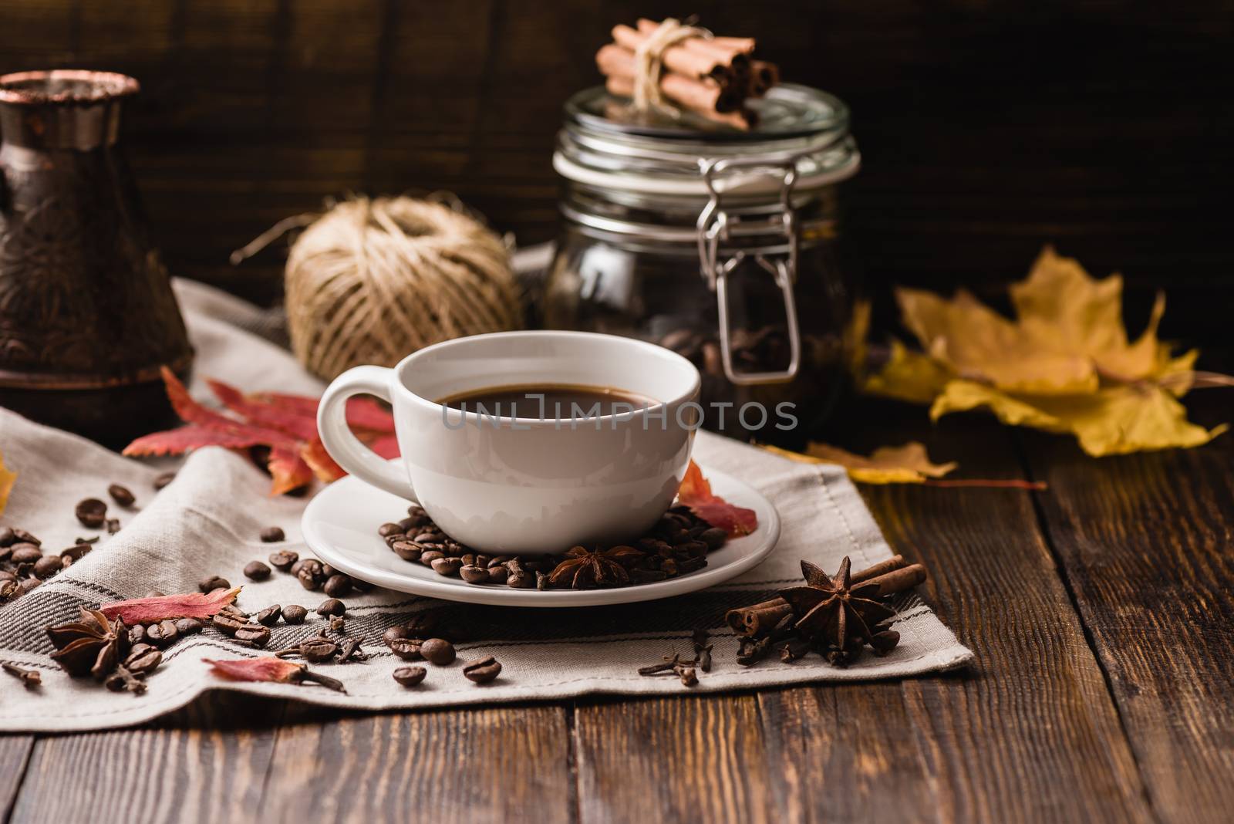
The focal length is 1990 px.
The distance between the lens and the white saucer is 605 millimeters.
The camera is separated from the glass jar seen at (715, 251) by 719 millimeters.
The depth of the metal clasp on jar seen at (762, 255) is 734 millimeters.
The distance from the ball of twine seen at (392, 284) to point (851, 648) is 262 millimeters.
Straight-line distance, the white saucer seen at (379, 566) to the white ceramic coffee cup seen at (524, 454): 57 millimeters.
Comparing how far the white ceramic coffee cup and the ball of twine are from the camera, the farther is the ball of twine.
